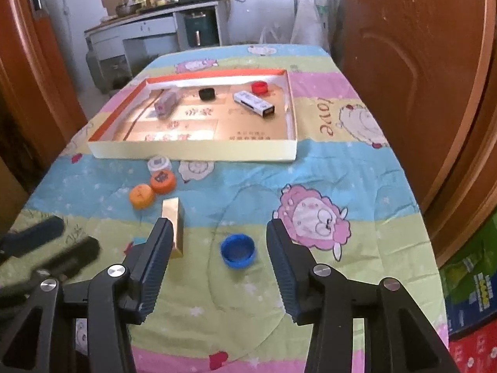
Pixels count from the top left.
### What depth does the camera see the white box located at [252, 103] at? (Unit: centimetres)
approx. 37.2 centimetres

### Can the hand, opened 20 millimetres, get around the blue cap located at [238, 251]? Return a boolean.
false

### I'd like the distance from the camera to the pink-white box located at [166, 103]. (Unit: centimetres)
approx. 40.4 centimetres

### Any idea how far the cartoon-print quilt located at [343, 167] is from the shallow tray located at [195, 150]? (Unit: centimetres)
approx. 18.4 centimetres

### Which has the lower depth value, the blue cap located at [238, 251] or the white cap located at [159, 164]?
the blue cap

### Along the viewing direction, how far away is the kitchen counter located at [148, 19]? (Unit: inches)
approx. 62.0 inches

